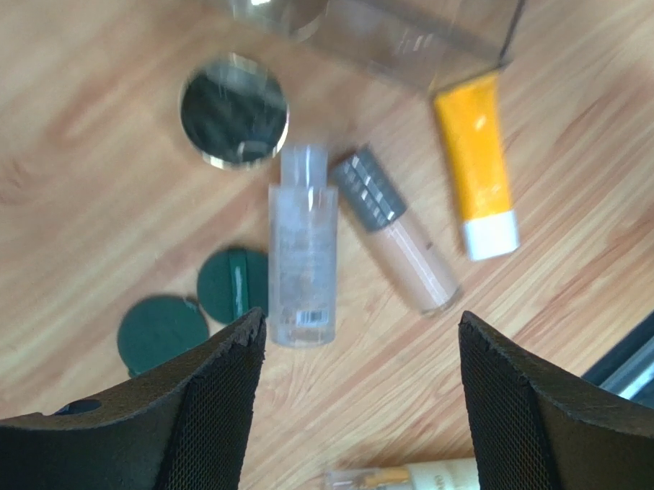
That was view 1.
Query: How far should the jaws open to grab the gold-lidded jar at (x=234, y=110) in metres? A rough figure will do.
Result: 0.05 metres
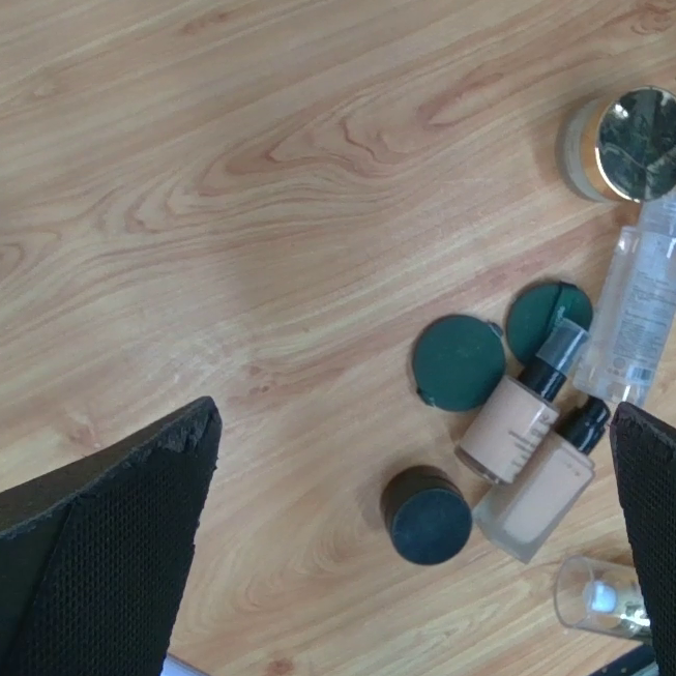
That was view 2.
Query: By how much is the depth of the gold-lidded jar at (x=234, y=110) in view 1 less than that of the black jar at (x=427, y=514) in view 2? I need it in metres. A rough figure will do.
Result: 0.12 metres
